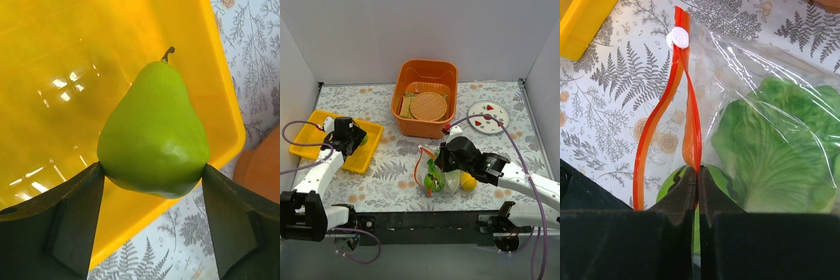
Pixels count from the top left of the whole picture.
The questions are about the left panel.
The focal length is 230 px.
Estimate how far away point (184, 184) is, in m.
0.130
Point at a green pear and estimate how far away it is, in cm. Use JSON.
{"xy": [153, 137], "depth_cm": 12.0}
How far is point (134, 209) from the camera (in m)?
0.207
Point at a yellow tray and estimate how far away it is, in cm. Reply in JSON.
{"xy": [42, 70], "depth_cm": 19.2}
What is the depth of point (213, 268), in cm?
35.6
